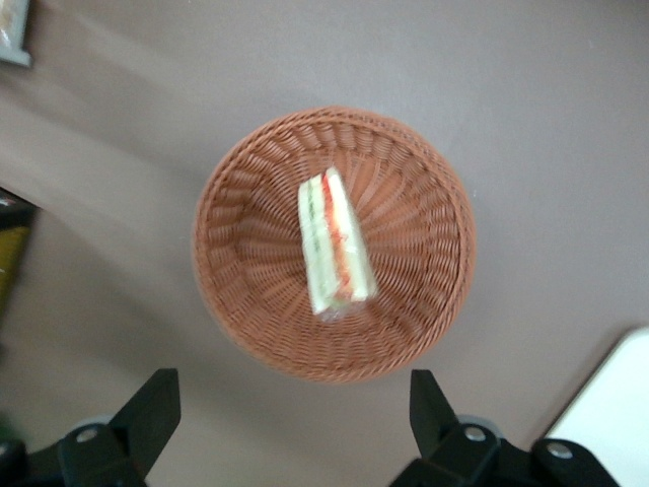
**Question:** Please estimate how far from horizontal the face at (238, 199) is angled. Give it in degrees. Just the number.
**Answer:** 57

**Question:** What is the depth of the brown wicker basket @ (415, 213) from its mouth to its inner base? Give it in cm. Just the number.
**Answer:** 4.5

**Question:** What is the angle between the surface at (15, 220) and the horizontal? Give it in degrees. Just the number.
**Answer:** 88

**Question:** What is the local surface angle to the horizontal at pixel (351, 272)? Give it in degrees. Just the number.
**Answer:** 35

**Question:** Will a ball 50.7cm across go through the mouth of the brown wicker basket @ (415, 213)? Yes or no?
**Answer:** No

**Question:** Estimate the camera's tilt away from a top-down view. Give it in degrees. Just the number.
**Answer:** 14

